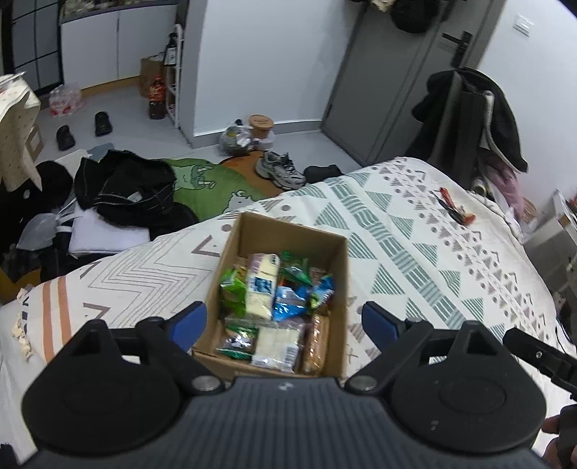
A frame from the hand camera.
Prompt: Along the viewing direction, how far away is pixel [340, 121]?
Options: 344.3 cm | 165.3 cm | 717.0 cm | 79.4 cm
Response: 165.3 cm

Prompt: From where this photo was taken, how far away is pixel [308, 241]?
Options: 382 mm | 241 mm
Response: 382 mm

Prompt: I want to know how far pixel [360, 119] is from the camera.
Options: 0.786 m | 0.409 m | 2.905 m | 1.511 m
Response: 1.511 m

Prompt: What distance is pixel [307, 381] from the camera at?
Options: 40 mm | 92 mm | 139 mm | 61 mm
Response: 61 mm

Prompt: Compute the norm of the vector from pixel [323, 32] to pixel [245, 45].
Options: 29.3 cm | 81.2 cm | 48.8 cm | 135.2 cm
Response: 48.8 cm

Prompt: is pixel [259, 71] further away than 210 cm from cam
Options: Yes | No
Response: No

